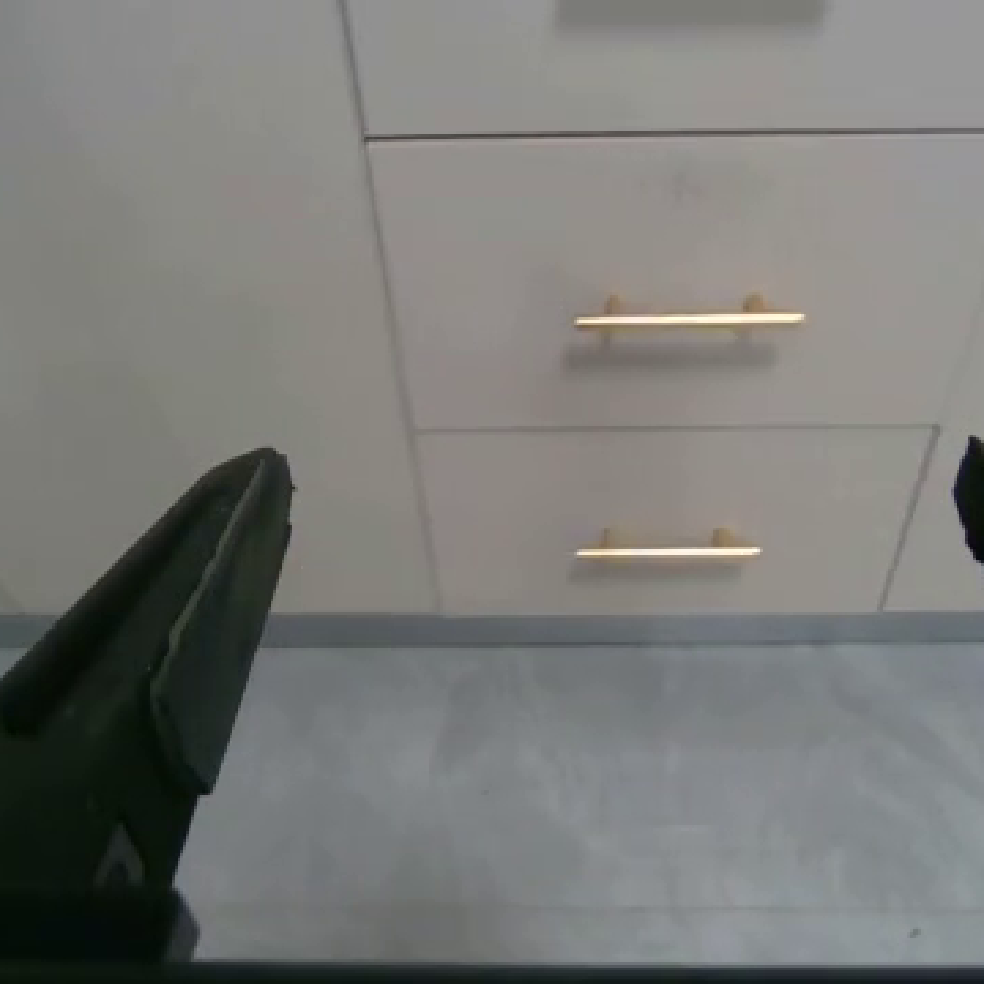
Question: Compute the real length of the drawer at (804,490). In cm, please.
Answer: about 43.6 centimetres

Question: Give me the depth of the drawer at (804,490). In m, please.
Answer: about 0.802 metres

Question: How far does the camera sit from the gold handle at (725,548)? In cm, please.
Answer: about 83.9 centimetres

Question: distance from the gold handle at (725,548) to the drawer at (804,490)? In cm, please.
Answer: about 9.2 centimetres

